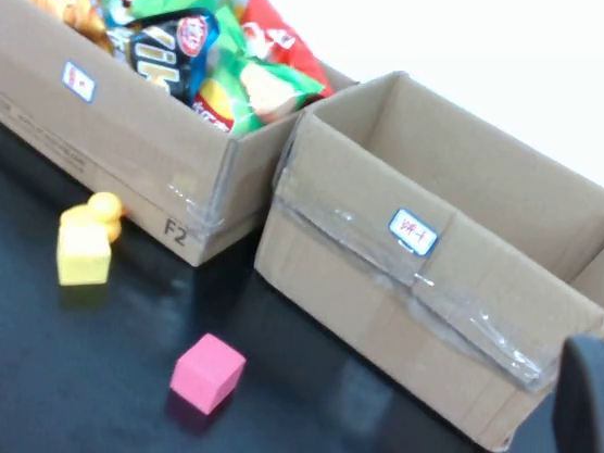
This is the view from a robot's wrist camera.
Which is safer from a crop that removes the bottom part of the photo, the yellow block at pixel column 83, row 243 or the pale pink block at pixel column 209, row 370? Return JSON.
Answer: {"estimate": "the yellow block"}
Printing this photo line by line beginning at the top, would the pale pink block at pixel column 209, row 370 start printing earlier than the yellow block at pixel column 83, row 243? Return JSON.
Answer: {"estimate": "no"}
Which thirds line could the packet at pixel column 165, row 46 reach without crossing the centre of the frame: right or left? Return JSON.
Answer: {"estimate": "left"}
If a crop box centered on the pale pink block at pixel column 209, row 370 were slid until it was centered on the yellow block at pixel column 83, row 243, would it slide right or left? Return JSON.
Answer: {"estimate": "left"}
If only the right half of the picture were kept, would the pale pink block at pixel column 209, row 370 be cropped out? Return JSON.
Answer: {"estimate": "yes"}
Which side edge of the image, left or right, would the packet at pixel column 165, row 46 reach if pushed sideways along the longest route out? Return JSON.
Answer: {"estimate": "right"}
